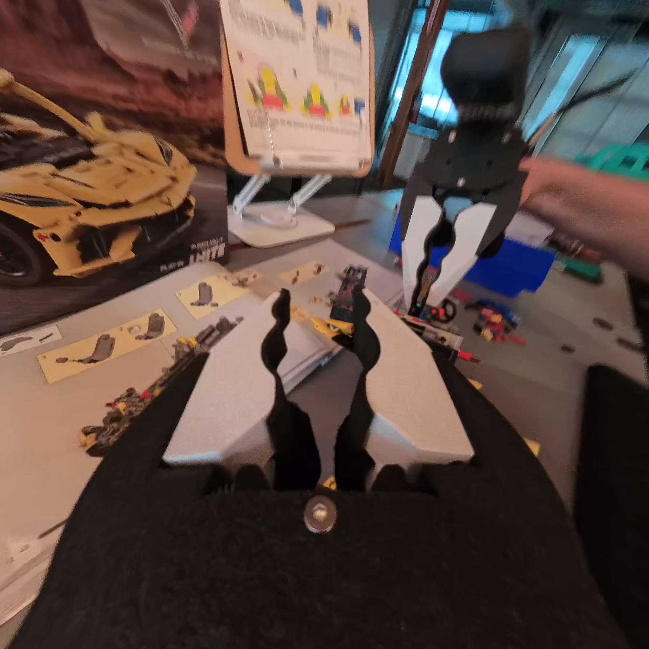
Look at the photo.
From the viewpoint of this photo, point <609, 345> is 48 cm away.
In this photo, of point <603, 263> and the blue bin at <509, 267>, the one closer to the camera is the blue bin at <509, 267>.
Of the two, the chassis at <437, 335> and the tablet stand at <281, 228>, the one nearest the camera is the chassis.
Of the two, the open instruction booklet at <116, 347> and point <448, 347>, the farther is the open instruction booklet at <116, 347>.
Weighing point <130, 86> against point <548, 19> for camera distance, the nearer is point <130, 86>.
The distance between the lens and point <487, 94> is 17 cm.
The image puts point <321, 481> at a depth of 21 cm.
